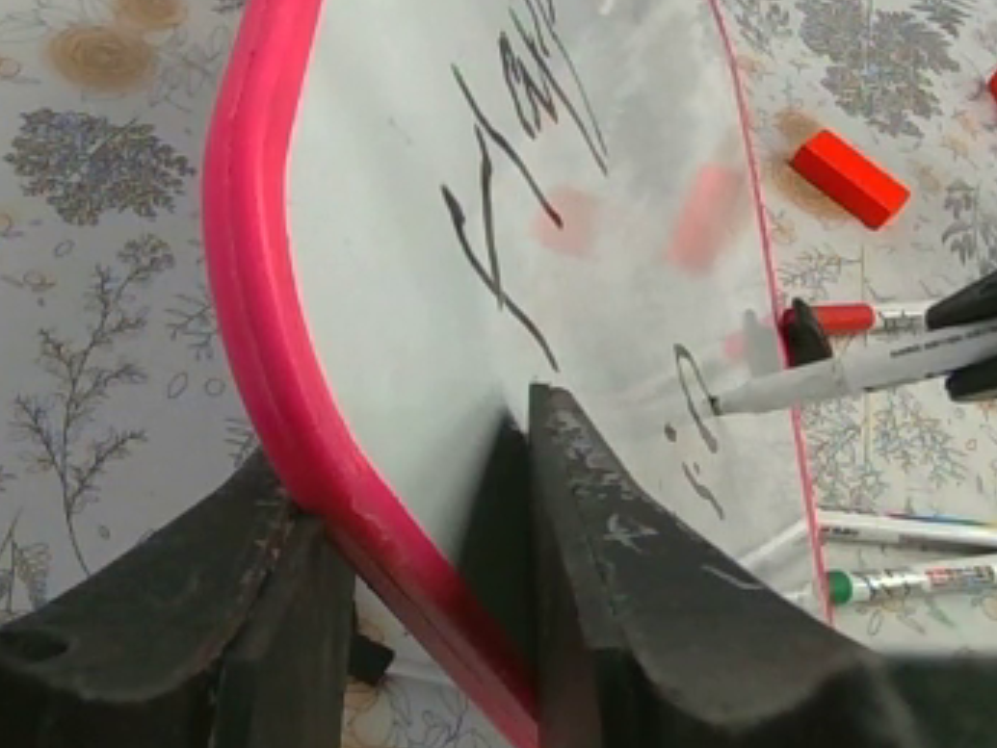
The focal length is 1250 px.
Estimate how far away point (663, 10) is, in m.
0.337
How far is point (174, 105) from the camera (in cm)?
46.6
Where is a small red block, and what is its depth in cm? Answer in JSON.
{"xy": [827, 160], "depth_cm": 56.3}
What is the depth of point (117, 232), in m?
0.413
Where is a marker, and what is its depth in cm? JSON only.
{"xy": [859, 587], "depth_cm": 40.0}
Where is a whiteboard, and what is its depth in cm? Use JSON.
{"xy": [486, 197], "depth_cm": 16.3}
